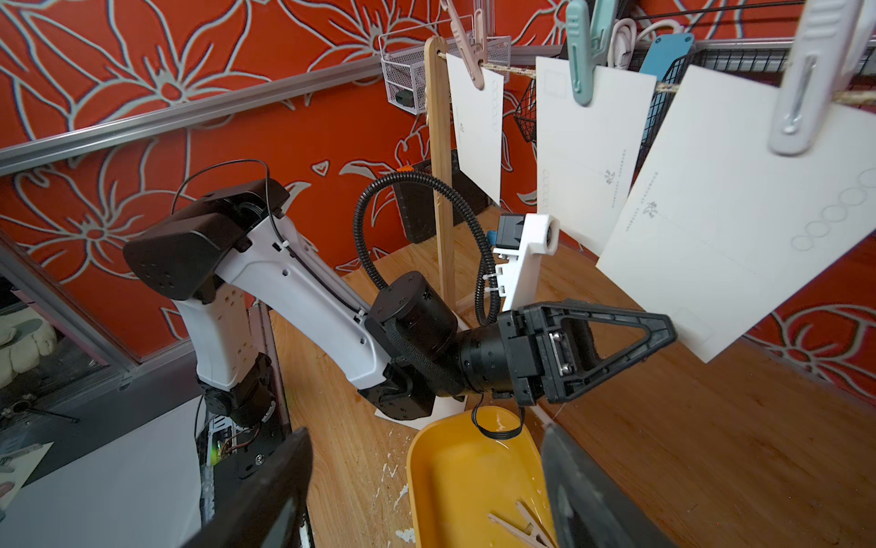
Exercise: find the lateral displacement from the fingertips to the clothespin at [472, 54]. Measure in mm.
right by 39 mm
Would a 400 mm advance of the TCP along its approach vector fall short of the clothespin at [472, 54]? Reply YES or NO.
NO
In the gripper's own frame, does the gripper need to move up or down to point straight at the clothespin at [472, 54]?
up
